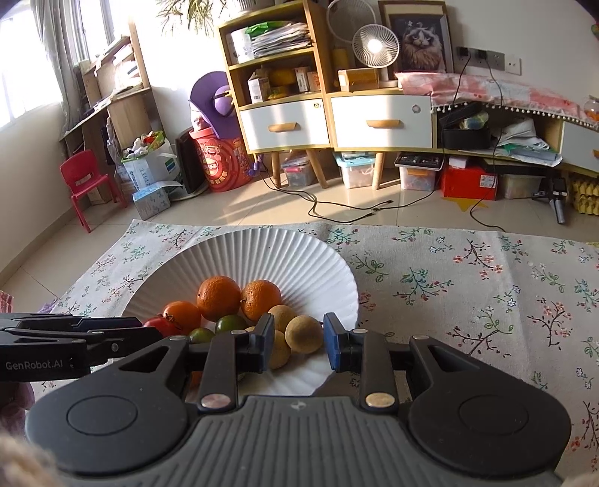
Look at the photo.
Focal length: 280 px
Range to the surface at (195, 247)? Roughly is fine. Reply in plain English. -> Looks like 29 centimetres.
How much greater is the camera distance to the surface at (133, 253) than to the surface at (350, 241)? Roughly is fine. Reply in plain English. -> 9 centimetres, approximately.
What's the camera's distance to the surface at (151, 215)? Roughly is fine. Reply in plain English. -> 134 centimetres.
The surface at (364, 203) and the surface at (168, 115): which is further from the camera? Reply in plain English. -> It's the surface at (168, 115).
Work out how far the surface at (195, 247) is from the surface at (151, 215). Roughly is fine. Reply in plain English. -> Somewhere around 126 centimetres.
